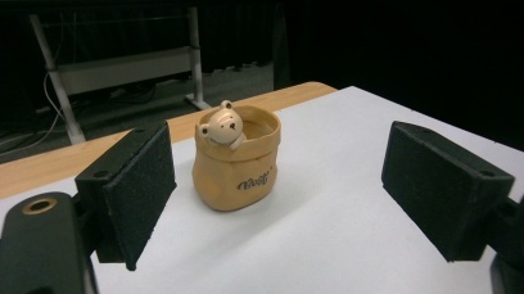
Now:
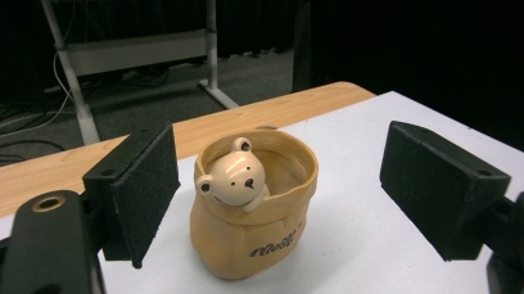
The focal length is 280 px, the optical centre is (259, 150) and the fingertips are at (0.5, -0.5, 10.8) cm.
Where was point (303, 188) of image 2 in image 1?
[270, 136]
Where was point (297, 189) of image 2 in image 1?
[266, 136]
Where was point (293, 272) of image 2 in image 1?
[270, 206]
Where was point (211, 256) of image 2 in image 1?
[208, 192]
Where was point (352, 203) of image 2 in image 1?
[315, 164]
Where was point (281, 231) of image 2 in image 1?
[258, 169]
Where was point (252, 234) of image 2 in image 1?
[237, 169]
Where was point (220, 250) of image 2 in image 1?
[214, 185]
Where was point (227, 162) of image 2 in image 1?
[217, 115]
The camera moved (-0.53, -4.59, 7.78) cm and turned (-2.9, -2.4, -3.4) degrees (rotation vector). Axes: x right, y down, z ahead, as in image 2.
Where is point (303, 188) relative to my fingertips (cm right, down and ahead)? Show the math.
Same point in image 1: (270, 136)
Lens distortion: small
Corrected for the turn = (270, 136) rotated by (2.9, 2.4, 3.4) degrees = (283, 123)
Shift in y = 123 - 188 = -65 px
Pixels from centre = 123 - 150 = -27 px
Depth = (focal length * move down - pixels from centre * move ahead) / shift = (280 * (-4.59) - (-27) * 7.78) / (-65) = (-1285.2 - (-210.06)) / (-65) = -1075.14 / (-65) = 16.5 cm
Right of the camera = (x - centre x) * depth / focal length = (303 - 259) * 16.5 / 280 = 2.6 cm
Down from the camera = (y - centre y) * depth / focal length = (188 - 150) * 16.5 / 280 = 2.2 cm
Offset = (right, down, depth) - fingertips = (2.6, 2.2, 16.5) - (0.5, -0.5, 10.8) = (2.1, 2.7, 5.7) cm
If I closed now, would that point be between the fingertips? no
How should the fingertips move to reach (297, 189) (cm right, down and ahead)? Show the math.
Same point in image 1: (266, 136)
Lens distortion: small
Corrected for the turn = (266, 136) rotated by (2.9, 2.4, 3.4) degrees = (279, 123)
Shift in y = 123 - 189 = -66 px
Pixels from centre = 123 - 150 = -27 px
Depth = (focal length * move down - pixels from centre * move ahead) / shift = (280 * (-4.59) - (-27) * 7.78) / (-66) = (-1285.2 - (-210.06)) / (-66) = -1075.14 / (-66) = 16.3 cm
Right of the camera = (x - centre x) * depth / focal length = (297 - 259) * 16.3 / 280 = 2.2 cm
Down from the camera = (y - centre y) * depth / focal length = (189 - 150) * 16.3 / 280 = 2.3 cm
Offset = (right, down, depth) - fingertips = (2.2, 2.3, 16.3) - (0.5, -0.5, 10.8) = (1.7, 2.8, 5.5) cm
If I closed now, would that point be between the fingertips? no
